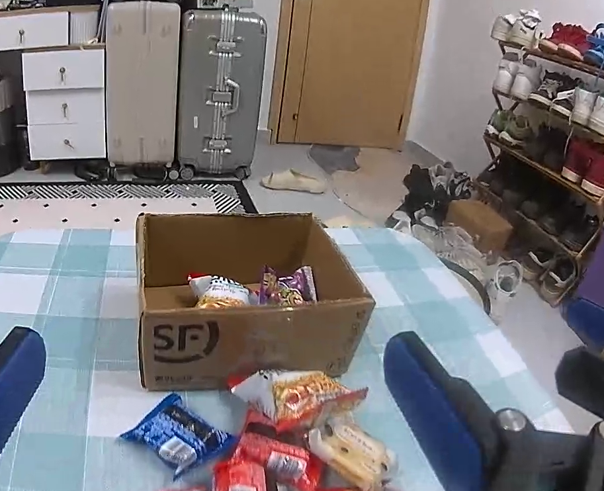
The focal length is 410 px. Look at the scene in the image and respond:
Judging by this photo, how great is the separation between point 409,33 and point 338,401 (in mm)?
2783

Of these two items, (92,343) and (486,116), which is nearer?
(92,343)

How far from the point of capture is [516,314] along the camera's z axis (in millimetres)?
1689

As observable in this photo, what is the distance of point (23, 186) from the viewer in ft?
5.448

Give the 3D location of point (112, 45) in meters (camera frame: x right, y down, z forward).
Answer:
(-0.803, -0.886, 1.499)

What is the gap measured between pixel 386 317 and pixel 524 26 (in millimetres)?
1963

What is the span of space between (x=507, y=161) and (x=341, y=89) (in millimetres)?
1169

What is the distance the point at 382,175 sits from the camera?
104.84 inches

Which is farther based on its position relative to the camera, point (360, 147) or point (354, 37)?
point (360, 147)

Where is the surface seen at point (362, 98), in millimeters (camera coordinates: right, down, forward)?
(441, -982, 2649)

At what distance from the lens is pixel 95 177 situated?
1.841 m

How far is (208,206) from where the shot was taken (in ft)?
6.119

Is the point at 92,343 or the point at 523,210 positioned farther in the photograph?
the point at 523,210

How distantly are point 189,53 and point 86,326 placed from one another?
60.86 inches

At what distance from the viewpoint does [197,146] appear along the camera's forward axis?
1.886 m

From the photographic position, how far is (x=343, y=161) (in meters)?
2.747

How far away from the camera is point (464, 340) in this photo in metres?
0.597

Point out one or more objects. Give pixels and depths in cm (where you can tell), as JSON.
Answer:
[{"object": "blue checked cloth", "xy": [65, 272], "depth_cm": 53.3}, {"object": "cream cracker pack", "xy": [350, 453], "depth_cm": 36.2}, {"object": "open cardboard box", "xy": [251, 339], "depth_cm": 40.5}, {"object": "yellow-white packet", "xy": [221, 290]}, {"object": "orange noodle packet", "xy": [298, 394], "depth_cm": 36.3}, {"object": "shoe rack", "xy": [556, 129], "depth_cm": 181.0}]
